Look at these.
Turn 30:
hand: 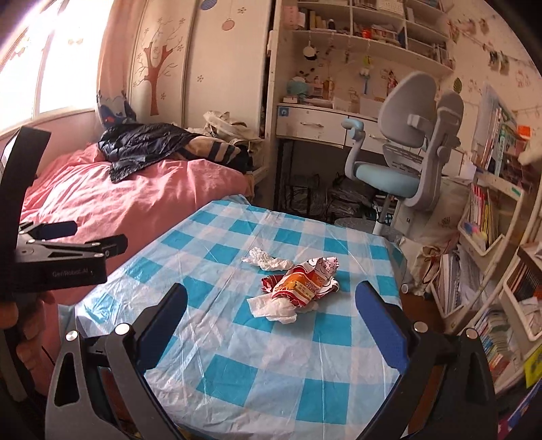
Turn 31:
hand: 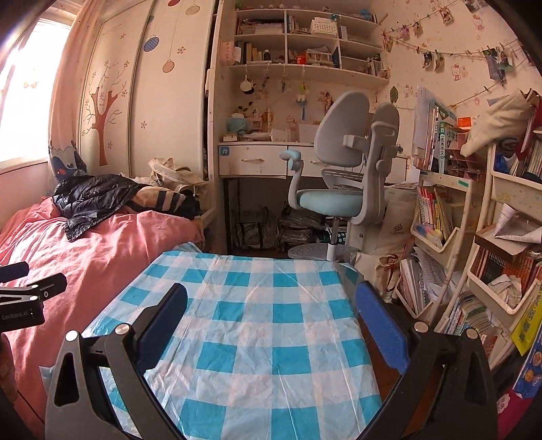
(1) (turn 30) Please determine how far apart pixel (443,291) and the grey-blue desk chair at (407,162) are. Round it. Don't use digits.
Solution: Fifty-five centimetres.
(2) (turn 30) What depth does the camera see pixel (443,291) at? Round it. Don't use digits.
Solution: Sixty-one centimetres.
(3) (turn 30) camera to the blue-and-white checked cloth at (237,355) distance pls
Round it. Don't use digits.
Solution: Twenty-one centimetres.
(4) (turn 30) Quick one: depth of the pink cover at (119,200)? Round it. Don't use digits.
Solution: Forty-three centimetres.
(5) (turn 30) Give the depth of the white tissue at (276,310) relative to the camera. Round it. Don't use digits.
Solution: Twenty-four centimetres.
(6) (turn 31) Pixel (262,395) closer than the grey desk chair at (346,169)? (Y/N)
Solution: Y.
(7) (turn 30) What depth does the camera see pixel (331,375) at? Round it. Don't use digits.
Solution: Nineteen centimetres.
